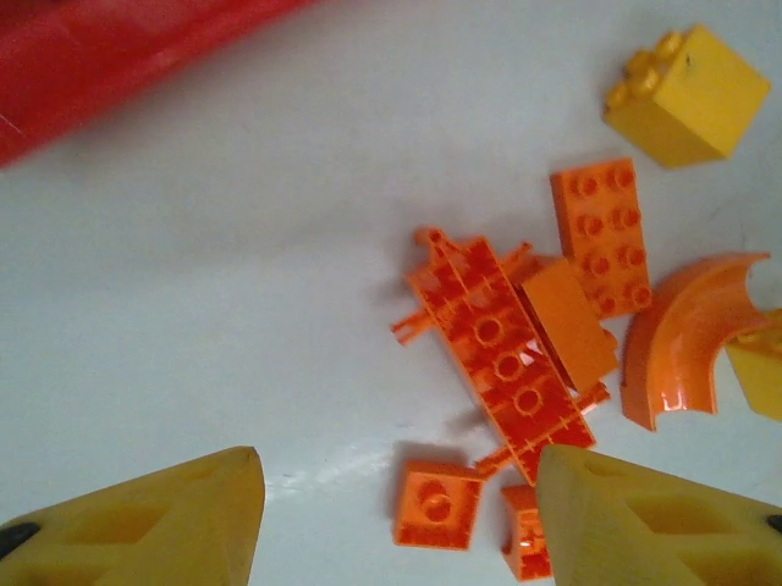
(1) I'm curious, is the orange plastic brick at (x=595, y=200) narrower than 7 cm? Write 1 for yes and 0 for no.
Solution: 1
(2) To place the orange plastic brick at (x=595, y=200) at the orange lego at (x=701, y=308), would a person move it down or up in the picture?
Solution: down
